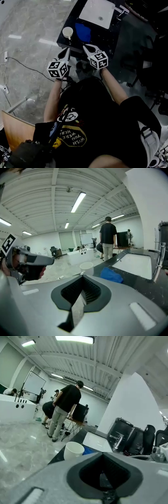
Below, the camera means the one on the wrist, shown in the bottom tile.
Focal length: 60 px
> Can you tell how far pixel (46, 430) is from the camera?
around 2.14 metres
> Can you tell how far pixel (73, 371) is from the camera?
around 3.52 metres
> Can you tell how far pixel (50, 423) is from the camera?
around 1.79 metres
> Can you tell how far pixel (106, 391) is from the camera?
around 3.57 metres
